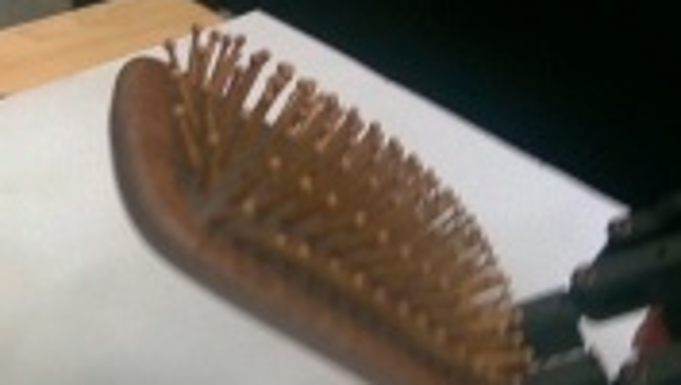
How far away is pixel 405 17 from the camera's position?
4.503ft

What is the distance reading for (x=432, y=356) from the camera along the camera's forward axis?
22.7cm

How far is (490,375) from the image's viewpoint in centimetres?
24.6

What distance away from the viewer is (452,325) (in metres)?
0.239

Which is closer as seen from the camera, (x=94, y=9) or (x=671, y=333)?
(x=671, y=333)

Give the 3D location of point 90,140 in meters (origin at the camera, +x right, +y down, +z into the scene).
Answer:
(-0.145, -0.030, 0.467)

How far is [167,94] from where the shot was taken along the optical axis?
0.660 feet

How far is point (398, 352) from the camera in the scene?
21.5 cm

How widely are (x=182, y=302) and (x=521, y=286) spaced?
0.190 metres

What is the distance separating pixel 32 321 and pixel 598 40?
3.302 ft

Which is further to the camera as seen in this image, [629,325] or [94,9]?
[94,9]

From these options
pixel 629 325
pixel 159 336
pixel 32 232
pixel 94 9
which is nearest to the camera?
pixel 159 336

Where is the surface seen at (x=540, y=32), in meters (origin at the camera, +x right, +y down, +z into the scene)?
(0.279, -0.229, 1.241)

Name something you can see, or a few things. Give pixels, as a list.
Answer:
- brush (313, 236)

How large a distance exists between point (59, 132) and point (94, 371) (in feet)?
0.576

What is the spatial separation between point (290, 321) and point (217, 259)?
0.023m

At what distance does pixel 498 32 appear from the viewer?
127.8 centimetres

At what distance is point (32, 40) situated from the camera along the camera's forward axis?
0.573 m
